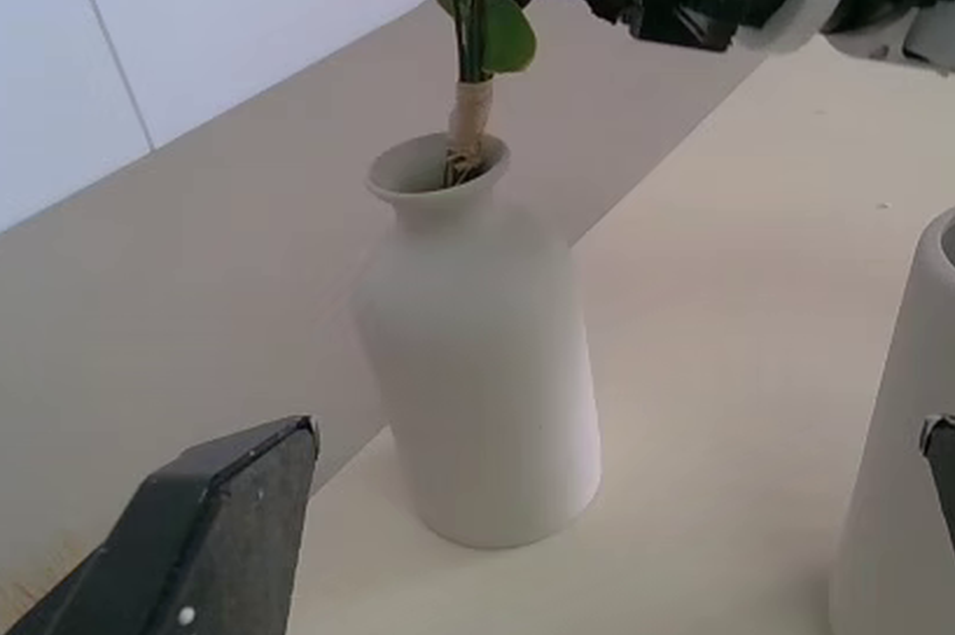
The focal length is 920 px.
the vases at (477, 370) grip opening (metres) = 0.076
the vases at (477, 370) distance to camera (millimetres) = 307
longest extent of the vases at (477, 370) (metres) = 0.154
